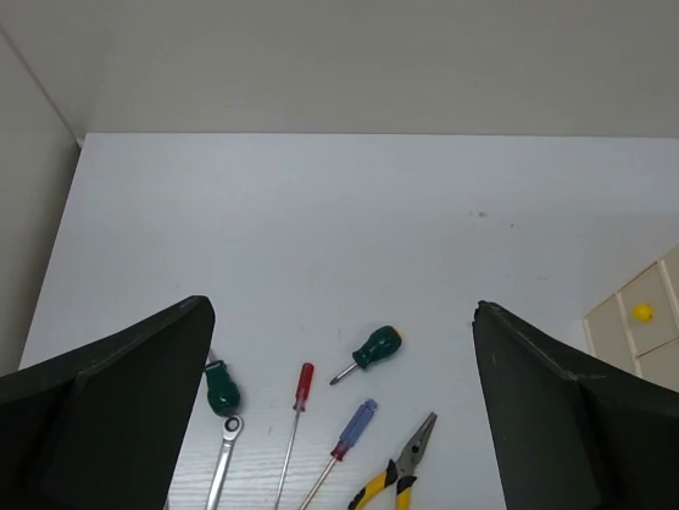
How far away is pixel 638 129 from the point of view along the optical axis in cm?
72.0

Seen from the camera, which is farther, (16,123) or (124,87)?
(124,87)

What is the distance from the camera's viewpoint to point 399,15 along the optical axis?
535 mm

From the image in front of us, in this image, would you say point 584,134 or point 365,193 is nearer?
point 365,193

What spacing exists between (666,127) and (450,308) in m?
0.467

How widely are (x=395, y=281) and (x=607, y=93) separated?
0.400 m

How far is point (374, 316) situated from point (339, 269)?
0.078 m

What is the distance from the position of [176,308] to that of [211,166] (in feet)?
1.928

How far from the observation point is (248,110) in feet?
2.197

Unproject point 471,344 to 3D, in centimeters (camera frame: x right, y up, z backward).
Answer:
(16.0, -10.9, -57.6)

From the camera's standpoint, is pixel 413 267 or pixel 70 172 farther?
pixel 70 172

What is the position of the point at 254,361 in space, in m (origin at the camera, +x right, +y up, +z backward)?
(-0.099, -0.124, -0.560)

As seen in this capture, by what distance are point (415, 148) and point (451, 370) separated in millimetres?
334

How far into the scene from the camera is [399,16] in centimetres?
53.7

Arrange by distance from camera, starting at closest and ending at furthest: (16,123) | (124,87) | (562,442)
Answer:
(562,442), (16,123), (124,87)

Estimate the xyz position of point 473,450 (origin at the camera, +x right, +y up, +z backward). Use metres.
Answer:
(0.148, -0.216, -0.520)

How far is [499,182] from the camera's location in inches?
27.19

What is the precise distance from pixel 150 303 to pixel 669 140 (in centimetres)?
80.9

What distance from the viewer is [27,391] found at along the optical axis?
0.252 feet

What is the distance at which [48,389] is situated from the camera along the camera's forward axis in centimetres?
7.8

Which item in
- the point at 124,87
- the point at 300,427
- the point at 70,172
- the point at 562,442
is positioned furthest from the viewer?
the point at 70,172

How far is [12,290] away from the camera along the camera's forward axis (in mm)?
570

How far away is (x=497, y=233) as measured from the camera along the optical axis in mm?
650
